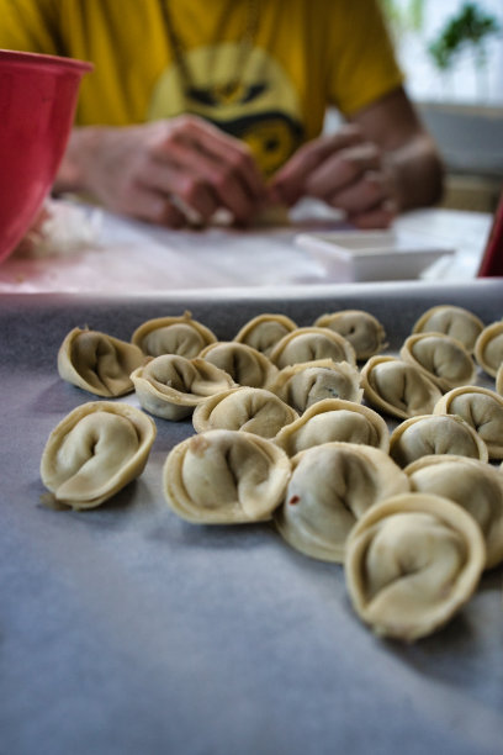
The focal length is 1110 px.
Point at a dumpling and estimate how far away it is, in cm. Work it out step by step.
Position in the image: (413, 564)
Edges: (372, 628), (453, 502)
Span in the image = sqrt((453 - 372)^2 + (628 - 502)^2) = 150 px
Actual span ≈ 4.2 cm
Distance = focal length * actual span / span in the image = 1110 * 4.2 / 150 = 31.1 cm
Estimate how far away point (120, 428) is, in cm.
35.7
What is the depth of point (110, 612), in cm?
30.8
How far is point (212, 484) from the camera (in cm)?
33.9
